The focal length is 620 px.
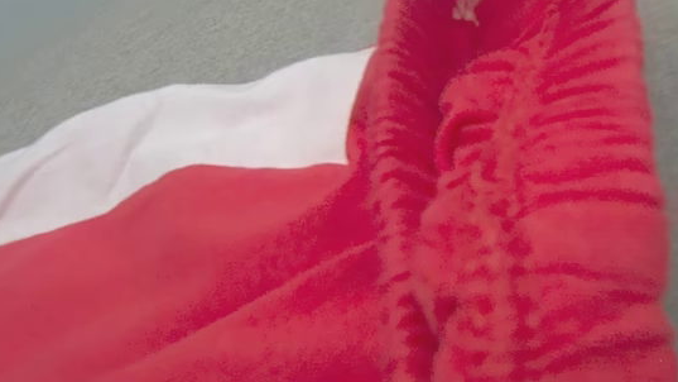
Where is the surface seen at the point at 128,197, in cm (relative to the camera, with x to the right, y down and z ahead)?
(-4.7, 0.1, 16.4)

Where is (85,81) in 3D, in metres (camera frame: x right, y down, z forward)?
(-0.097, -0.044, 0.276)

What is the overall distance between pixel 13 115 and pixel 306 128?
7.18 inches

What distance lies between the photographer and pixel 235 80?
0.212m

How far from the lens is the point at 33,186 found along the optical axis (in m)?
0.196

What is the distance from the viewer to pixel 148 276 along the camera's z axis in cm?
14.2

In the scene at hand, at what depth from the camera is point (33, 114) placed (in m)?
0.276

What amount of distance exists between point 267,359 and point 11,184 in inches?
4.81

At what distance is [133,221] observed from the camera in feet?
0.512

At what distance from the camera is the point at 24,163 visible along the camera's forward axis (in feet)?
0.663

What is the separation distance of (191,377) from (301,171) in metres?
0.042

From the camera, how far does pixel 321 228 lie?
0.119 meters

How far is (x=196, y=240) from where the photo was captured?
0.137m

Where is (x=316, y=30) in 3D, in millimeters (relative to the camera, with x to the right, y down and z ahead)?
(-7, -51, 204)

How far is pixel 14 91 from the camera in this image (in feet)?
1.006
